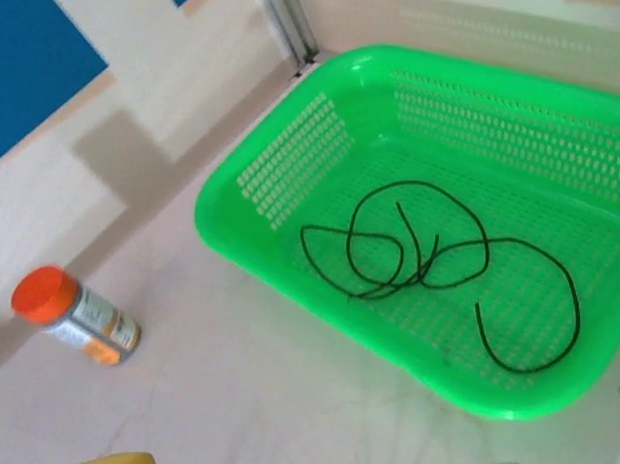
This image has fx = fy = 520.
the green basket @ x=571, y=170 depth value - 45.2 centimetres
the bottle @ x=51, y=299 tip-to-tip length - 11.6 centimetres
width of the bottle @ x=51, y=299 in scene - 5.0 centimetres
